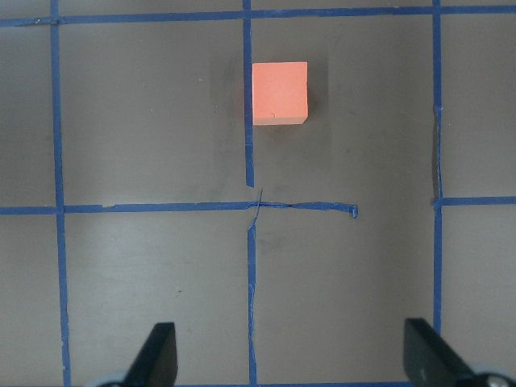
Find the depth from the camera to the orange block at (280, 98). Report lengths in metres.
0.414 metres
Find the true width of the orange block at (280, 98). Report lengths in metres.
0.060 metres
